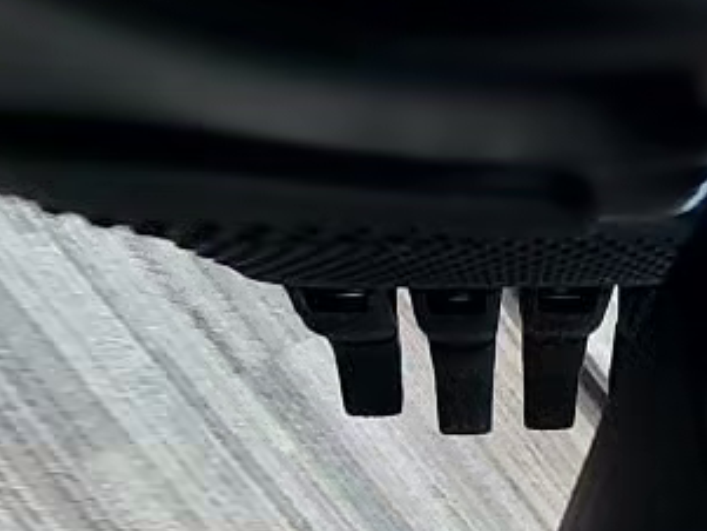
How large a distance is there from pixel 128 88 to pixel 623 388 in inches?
2.19

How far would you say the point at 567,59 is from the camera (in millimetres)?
53

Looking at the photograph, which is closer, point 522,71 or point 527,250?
point 522,71

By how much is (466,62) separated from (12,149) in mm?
44

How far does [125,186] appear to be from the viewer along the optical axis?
0.260 ft

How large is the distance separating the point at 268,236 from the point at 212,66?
0.72 inches

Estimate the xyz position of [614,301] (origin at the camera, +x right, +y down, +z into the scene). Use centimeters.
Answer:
(25.5, 3.3, 67.3)

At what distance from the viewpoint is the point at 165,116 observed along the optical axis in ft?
0.236

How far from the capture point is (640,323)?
0.237ft

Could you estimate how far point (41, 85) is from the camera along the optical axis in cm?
7.3

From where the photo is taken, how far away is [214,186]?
0.246 ft

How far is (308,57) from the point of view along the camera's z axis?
0.061 metres

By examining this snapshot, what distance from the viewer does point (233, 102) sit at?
0.068m

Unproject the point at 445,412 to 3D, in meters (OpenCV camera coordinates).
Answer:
(0.018, 0.029, 0.140)

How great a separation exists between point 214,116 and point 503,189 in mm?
26

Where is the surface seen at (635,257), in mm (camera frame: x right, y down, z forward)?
(29, -1, 72)

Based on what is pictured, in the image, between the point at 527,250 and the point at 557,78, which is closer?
the point at 557,78

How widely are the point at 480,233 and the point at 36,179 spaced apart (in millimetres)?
42

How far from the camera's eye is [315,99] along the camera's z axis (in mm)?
64

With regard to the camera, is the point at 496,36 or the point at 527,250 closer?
the point at 496,36
